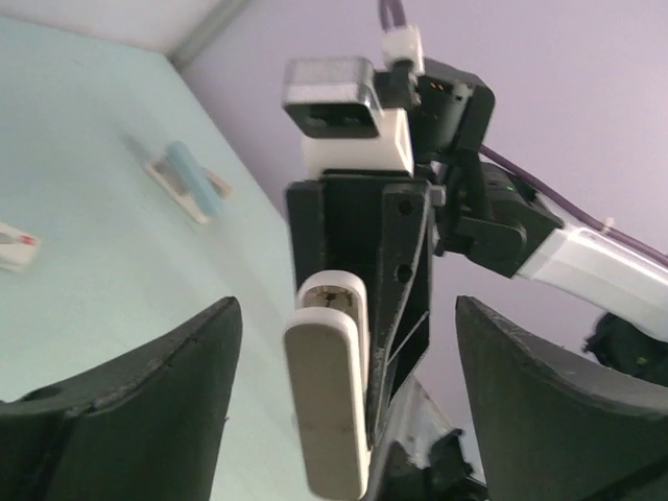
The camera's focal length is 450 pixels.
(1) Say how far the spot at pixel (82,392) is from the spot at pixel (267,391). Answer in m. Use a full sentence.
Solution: Going straight from the spot at pixel (82,392) to the spot at pixel (267,391) covers 0.490m.
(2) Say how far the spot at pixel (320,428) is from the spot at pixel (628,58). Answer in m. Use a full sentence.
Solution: Going straight from the spot at pixel (320,428) to the spot at pixel (628,58) covers 0.747m.
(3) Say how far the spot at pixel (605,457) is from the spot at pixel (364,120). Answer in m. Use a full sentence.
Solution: Going straight from the spot at pixel (605,457) to the spot at pixel (364,120) covers 0.175m.
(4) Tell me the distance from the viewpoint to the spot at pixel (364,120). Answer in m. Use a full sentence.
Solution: From the viewpoint of this photo, the spot at pixel (364,120) is 0.209m away.
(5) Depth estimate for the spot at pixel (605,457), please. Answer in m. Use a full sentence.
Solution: The camera sees the spot at pixel (605,457) at a depth of 0.060m.
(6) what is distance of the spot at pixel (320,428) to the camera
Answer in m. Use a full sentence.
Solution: From where the picture was taken, the spot at pixel (320,428) is about 0.184m away.
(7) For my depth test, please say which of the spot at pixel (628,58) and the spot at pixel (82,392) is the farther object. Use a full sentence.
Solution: Seen from the camera, of the spot at pixel (628,58) and the spot at pixel (82,392) the further one is the spot at pixel (628,58).
